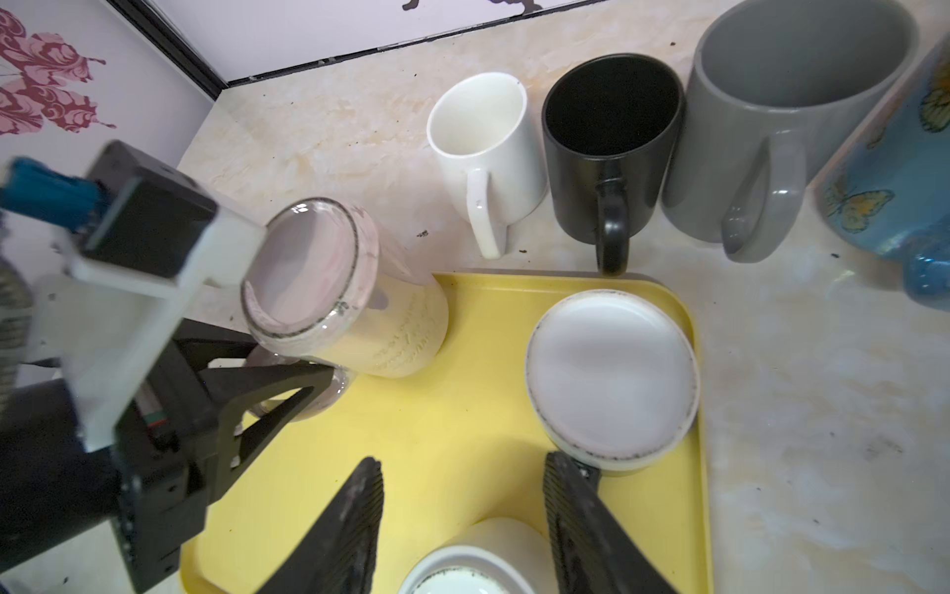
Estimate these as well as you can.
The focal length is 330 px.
Figure out the distance from the fingertips to the inverted mug at (611,370).
A: 161 mm
B: 80 mm

B

By how much, and which way, is the cream mug at (360,318) off to the side of the gripper?
A: right: 50 mm
B: left: 50 mm

B

Do you know how far the fingertips are from the yellow tray at (463,370)?
A: 673 mm
B: 341 mm
C: 173 mm

C

Quick check: fingertips to the cream mug at (360,318), along the approach axis, how far?
A: 50 mm
B: 85 mm

B

